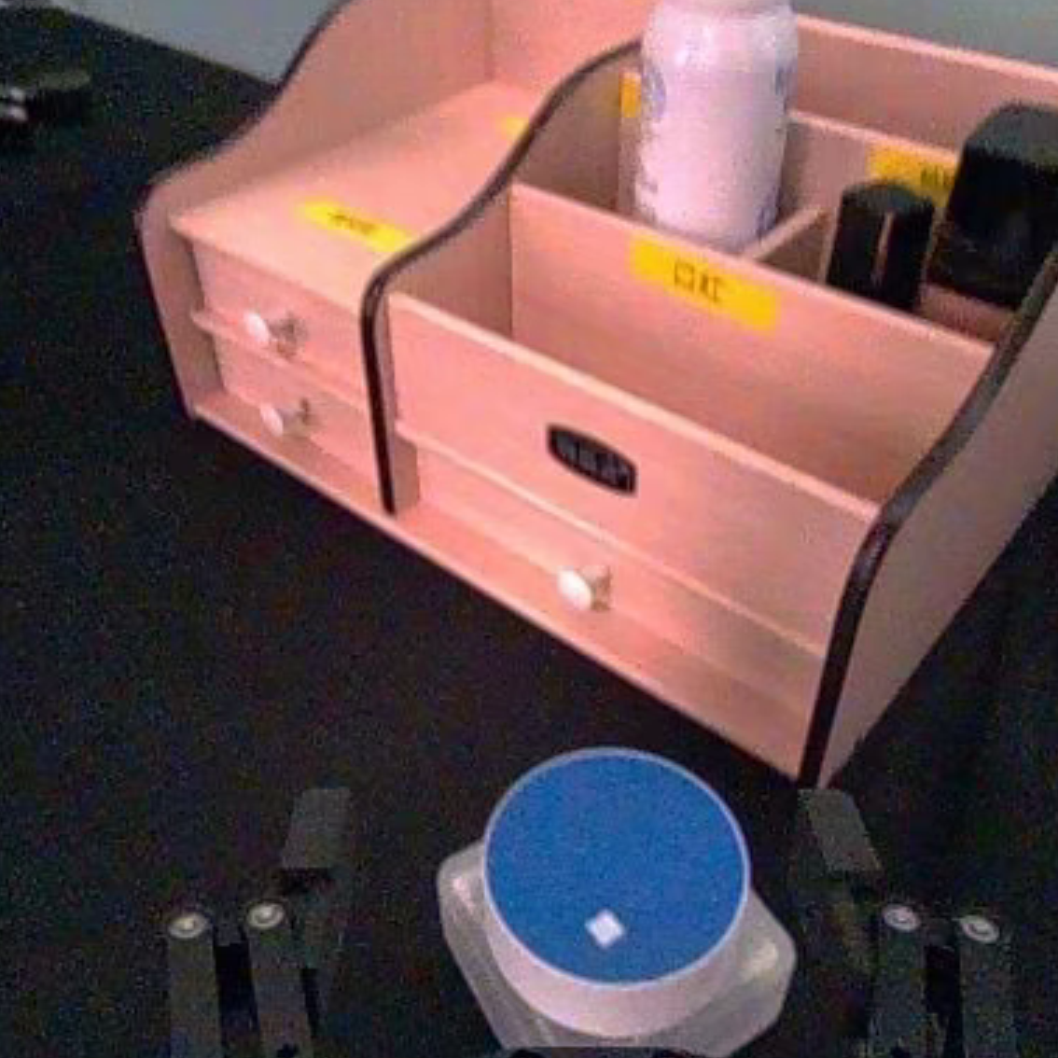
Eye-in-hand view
The range from the camera to the storage box at (743, 477) is 26.7 centimeters.
For the blue lid, the width is 5.2 centimeters.
The segment joining the bottle at (717, 48) and the storage box at (743, 477) has a length of 12.0 centimeters.
